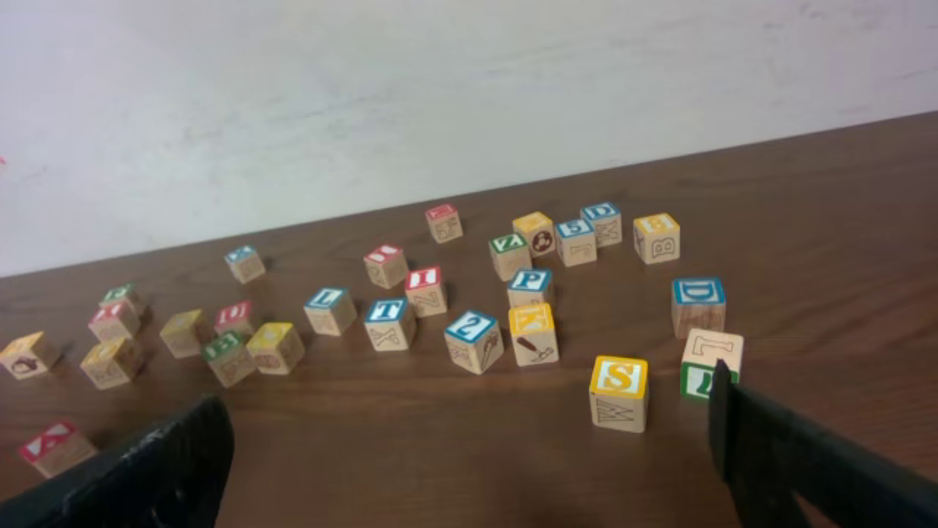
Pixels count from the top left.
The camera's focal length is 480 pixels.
Which is the shorter reach from the fingertips, the block at pixel 620,373 or the red-faced cube at pixel 425,291? Reply in plain English. If you compare the block at pixel 620,373 and the red-faced cube at pixel 425,291, the one nearest the gripper jaws is the block.
